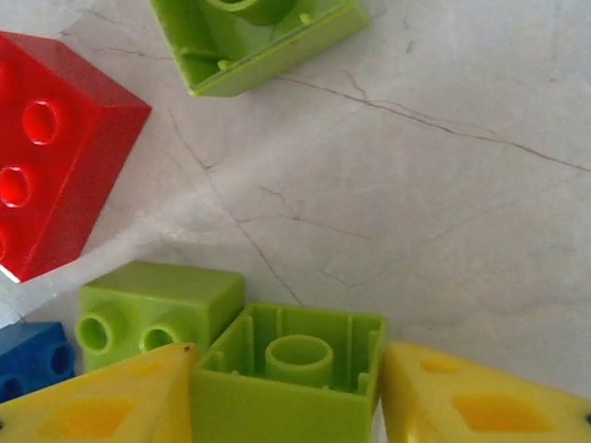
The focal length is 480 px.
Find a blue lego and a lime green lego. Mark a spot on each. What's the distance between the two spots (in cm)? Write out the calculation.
Blue lego: pixel (21, 359), depth ≈ 11.9 cm
Lime green lego: pixel (283, 387), depth ≈ 7.9 cm
Difference across the image ≈ 6.6 cm
Depth difference = 11.9 − 7.9 = 4.0 cm
Straight-line distance = √(difference across the image² + depth difference²) = √(6.6² + 4.0²) = 7.7 cm
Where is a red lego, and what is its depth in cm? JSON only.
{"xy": [45, 133], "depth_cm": 9.7}
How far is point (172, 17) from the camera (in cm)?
8.6
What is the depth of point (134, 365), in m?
0.080
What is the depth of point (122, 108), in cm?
10.4
